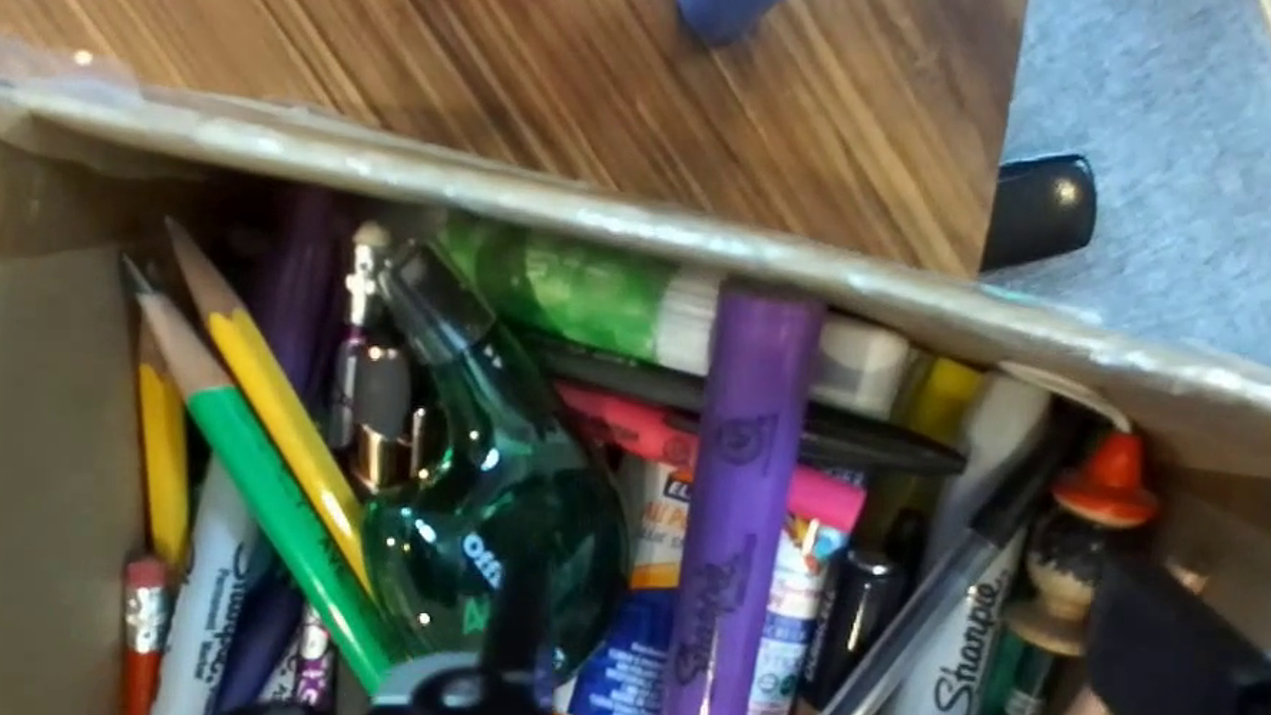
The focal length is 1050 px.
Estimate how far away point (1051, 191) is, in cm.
65.7
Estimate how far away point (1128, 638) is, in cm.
15.2
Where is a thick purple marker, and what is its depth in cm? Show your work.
Position in the image: (740, 523)
Edge pixels: (687, 532), (777, 549)
Apparent span = sqrt((777 - 687)**2 + (549 - 532)**2) = 92 px
Real span ~ 1.6 cm
Distance = focal length * real span / apparent span = 1050 * 1.6 / 92 = 18.3 cm
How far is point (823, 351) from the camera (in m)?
0.198
